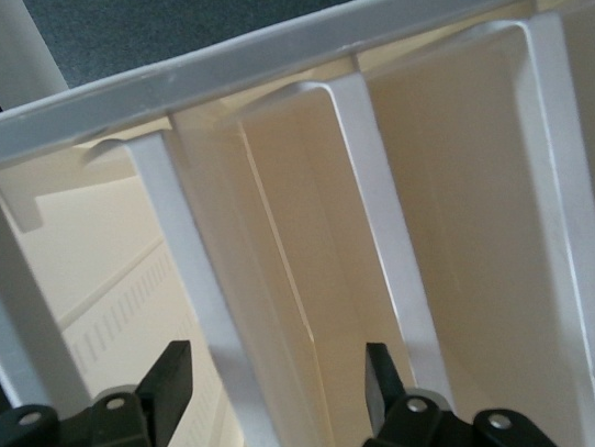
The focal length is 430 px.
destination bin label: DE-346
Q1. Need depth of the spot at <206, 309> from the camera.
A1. 14.3 cm.

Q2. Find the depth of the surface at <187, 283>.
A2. 14.1 cm.

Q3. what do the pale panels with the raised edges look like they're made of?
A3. white plastic

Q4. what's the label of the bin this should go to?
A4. the bin label is DE-346.

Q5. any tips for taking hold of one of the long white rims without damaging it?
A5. pinch it gently, don't bend it

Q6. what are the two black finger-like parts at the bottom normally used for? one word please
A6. gripping

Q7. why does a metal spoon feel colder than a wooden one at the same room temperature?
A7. metal conducts heat away from your hand faster than wood does.

